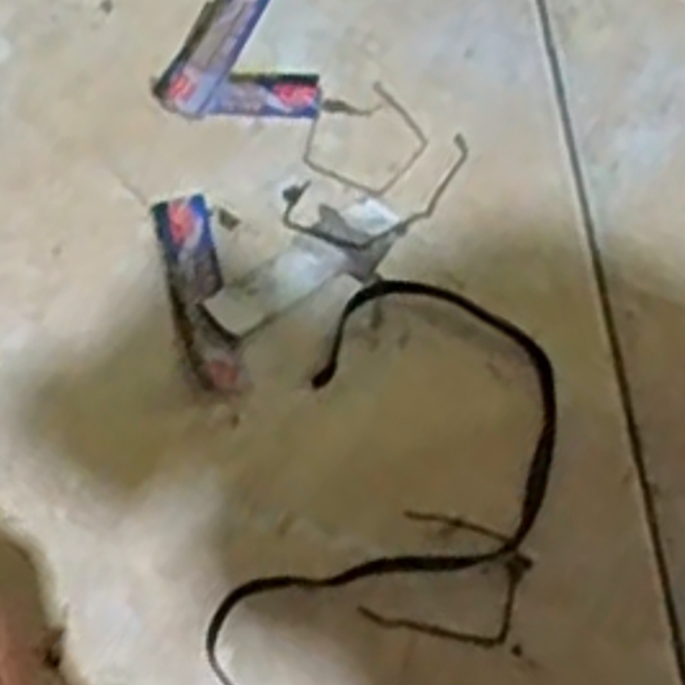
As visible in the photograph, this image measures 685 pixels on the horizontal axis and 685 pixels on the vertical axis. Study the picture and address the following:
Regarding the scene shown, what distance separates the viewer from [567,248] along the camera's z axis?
648mm

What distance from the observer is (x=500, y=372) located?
61.7 cm

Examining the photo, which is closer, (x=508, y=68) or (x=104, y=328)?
(x=104, y=328)

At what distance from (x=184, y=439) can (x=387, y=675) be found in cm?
12.0

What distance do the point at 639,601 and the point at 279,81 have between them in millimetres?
275

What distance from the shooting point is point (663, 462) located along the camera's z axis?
610mm

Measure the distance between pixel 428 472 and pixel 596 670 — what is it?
0.096m

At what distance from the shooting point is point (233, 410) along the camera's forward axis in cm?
59.9

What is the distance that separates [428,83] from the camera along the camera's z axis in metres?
0.678

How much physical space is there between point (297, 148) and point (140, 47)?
0.301 feet

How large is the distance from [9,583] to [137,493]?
6.1cm

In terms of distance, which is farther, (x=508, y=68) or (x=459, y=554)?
(x=508, y=68)

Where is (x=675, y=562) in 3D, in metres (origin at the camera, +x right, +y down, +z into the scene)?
(0.129, 0.085, 0.593)

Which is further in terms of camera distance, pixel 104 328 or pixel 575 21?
pixel 575 21

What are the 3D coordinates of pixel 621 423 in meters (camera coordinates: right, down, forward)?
(0.113, 0.032, 0.614)

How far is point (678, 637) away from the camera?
582mm

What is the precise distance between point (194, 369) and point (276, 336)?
0.038 m

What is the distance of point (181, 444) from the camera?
589 millimetres

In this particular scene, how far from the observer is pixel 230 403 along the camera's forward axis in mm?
600

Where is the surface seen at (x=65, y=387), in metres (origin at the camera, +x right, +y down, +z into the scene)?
(-0.114, 0.019, 0.592)

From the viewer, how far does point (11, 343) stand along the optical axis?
0.596m
